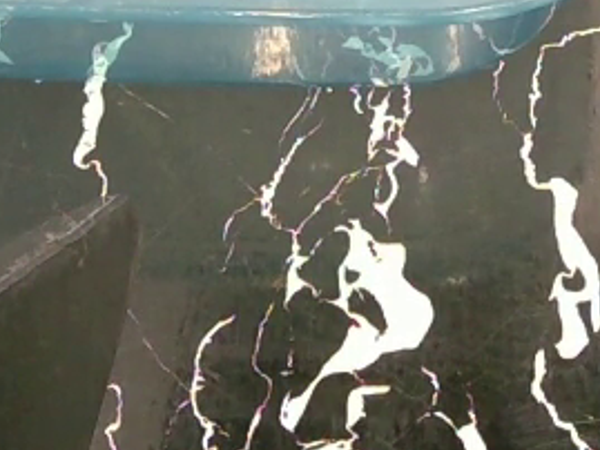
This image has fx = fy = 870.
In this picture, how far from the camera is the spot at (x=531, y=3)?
18.1 centimeters
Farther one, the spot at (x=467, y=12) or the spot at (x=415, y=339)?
the spot at (x=415, y=339)
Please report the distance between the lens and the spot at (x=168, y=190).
25.8 centimeters
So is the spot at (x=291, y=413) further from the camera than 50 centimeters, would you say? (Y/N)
N
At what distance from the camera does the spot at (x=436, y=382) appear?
22.7 centimeters
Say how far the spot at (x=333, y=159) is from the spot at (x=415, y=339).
5.9 centimeters
